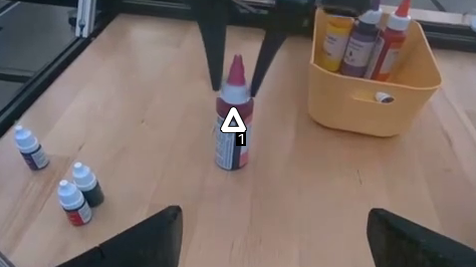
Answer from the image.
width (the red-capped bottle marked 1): 33 mm.
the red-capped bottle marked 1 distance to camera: 298 mm.
